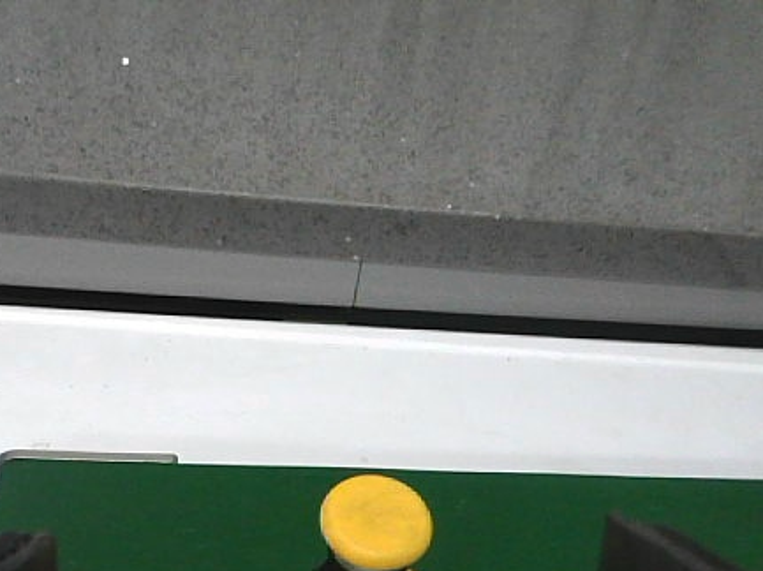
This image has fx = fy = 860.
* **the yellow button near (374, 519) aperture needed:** 0.034 metres
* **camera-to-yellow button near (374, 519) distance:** 0.265 metres
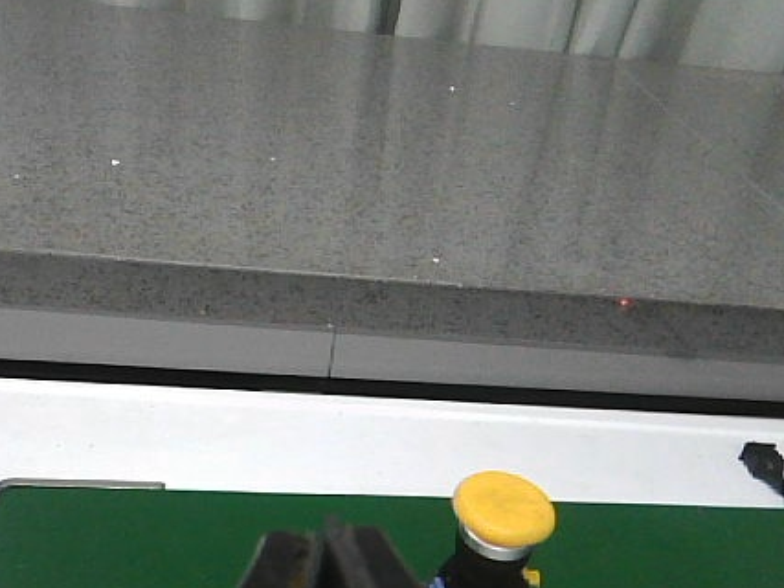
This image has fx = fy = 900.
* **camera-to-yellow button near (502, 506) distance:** 0.313 metres
